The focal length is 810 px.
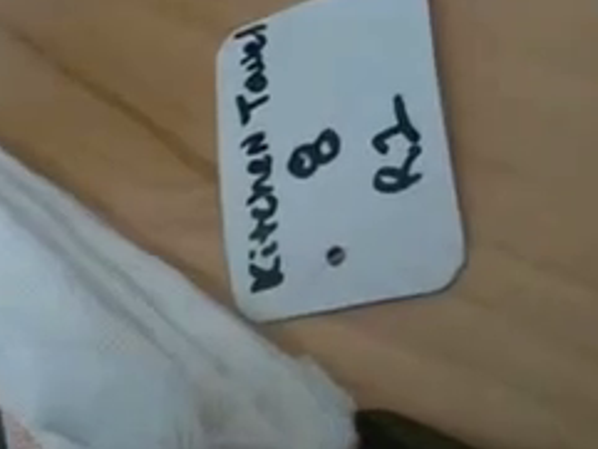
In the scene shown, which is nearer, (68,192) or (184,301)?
(184,301)

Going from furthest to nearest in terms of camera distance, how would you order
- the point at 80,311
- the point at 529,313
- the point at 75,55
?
the point at 75,55 > the point at 80,311 > the point at 529,313

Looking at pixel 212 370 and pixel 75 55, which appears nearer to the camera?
pixel 212 370

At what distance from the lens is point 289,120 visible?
0.128m

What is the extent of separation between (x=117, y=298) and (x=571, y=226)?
0.065 meters

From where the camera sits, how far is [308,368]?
11.3 centimetres

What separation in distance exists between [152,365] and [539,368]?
0.171 ft

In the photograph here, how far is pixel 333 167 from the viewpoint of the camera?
0.122m

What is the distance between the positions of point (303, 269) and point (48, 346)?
4.4 cm

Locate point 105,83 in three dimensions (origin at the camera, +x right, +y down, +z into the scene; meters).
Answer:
(-0.036, -0.026, 0.147)

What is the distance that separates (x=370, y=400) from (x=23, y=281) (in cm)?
6.4

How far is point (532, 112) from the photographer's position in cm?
11.3

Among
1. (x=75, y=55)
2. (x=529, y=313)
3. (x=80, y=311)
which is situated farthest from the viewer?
(x=75, y=55)

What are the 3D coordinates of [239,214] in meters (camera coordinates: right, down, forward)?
(-0.010, -0.001, 0.127)

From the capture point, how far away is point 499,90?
0.115 m

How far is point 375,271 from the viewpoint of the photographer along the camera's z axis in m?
0.116

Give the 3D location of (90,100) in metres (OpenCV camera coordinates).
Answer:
(-0.039, -0.023, 0.147)

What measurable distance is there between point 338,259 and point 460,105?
0.026 metres

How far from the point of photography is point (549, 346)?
0.342 ft

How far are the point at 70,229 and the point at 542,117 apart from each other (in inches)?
3.00

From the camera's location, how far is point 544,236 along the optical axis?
0.355 ft

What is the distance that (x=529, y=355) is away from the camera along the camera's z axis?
0.105 meters
